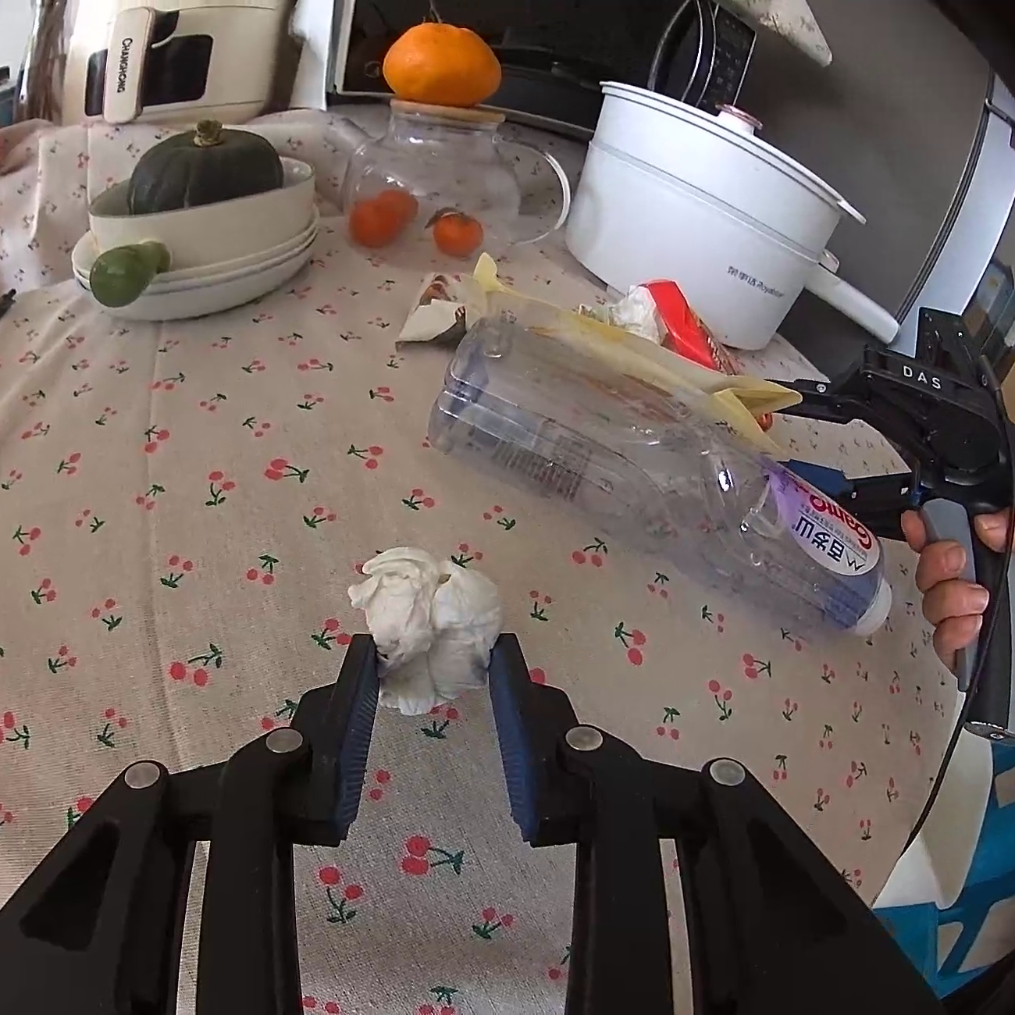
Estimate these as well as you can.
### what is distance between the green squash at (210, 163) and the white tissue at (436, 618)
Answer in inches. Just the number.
10.7

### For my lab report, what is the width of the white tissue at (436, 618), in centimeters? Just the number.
3.3

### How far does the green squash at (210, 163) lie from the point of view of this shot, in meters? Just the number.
0.190

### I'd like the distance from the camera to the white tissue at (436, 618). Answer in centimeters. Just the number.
11.6

